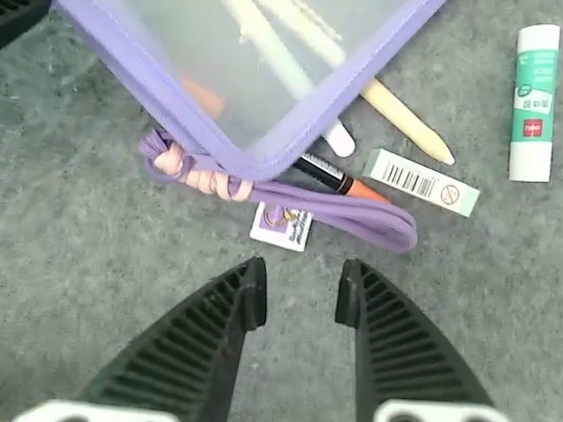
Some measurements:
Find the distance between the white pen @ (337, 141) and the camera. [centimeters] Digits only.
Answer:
22.8
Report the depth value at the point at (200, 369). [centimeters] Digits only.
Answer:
9.1
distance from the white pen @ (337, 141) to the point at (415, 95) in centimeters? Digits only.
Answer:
5.2
